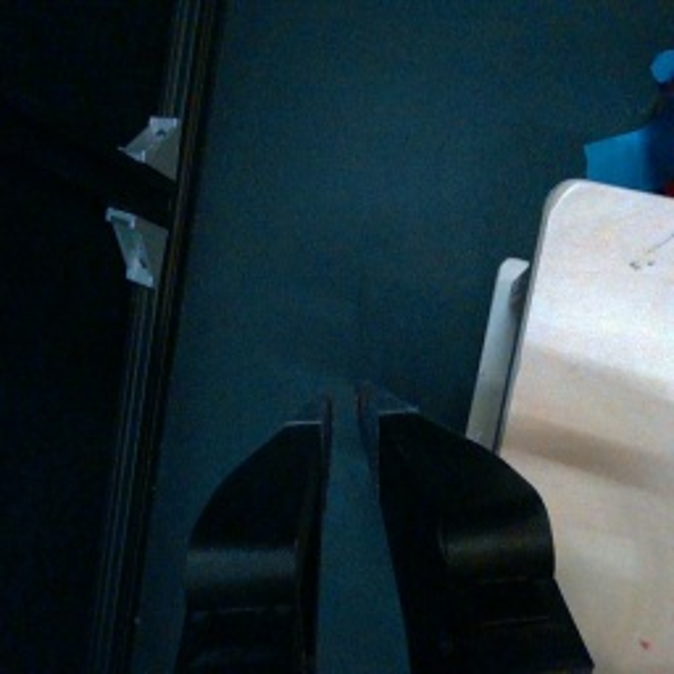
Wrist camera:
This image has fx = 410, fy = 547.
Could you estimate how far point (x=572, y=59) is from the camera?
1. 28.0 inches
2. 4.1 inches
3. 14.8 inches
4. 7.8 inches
4
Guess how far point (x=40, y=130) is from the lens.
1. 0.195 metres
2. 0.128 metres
1
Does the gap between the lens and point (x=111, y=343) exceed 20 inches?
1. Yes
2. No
2
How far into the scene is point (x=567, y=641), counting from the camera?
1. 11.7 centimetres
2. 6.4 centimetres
2
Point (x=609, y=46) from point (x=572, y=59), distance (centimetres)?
1.6 centimetres
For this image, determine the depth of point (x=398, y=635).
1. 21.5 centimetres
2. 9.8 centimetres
1
